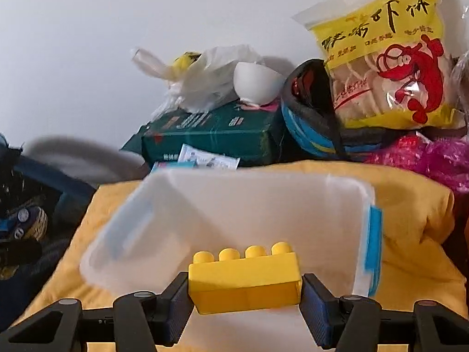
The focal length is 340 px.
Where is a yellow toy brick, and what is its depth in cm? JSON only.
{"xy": [246, 283], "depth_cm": 12.5}
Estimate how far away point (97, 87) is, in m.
0.836
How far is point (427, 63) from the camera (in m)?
0.417
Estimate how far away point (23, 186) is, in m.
0.953
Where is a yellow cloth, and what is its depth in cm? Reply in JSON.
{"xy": [412, 214], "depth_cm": 36.8}
